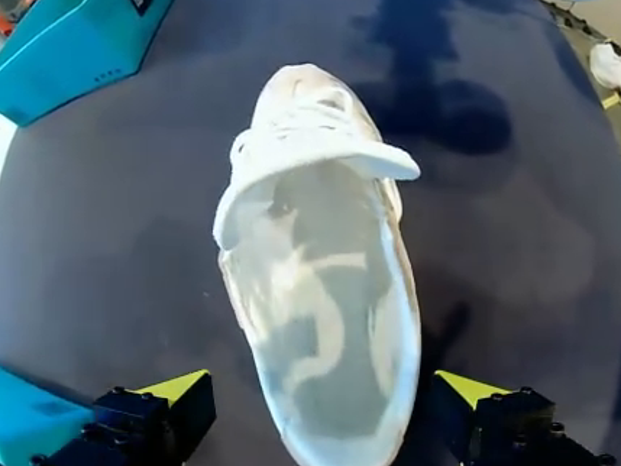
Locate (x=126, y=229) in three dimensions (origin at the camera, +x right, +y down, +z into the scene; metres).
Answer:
(-0.181, -0.007, 0.264)

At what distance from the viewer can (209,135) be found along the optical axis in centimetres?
27.9

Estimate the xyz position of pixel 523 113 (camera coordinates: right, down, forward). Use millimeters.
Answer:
(228, -137, 257)

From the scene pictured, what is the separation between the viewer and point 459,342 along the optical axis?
0.697 feet

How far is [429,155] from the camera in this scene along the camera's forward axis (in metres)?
0.252

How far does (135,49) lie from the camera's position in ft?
1.000

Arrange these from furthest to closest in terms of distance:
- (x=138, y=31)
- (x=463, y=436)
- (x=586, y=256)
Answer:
(x=138, y=31), (x=586, y=256), (x=463, y=436)

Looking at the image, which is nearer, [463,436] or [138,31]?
[463,436]

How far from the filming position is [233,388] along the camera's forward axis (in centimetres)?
22.0

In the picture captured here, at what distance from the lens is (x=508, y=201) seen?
0.236 meters

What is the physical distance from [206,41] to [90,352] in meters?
0.383

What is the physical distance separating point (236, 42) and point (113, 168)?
20.3 centimetres

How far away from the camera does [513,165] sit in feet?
0.800

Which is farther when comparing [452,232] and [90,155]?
[90,155]

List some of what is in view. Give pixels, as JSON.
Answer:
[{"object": "shoe", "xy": [324, 269]}]

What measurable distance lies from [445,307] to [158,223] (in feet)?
0.855

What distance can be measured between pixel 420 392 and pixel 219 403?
16.5 centimetres

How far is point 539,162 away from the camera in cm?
24.2
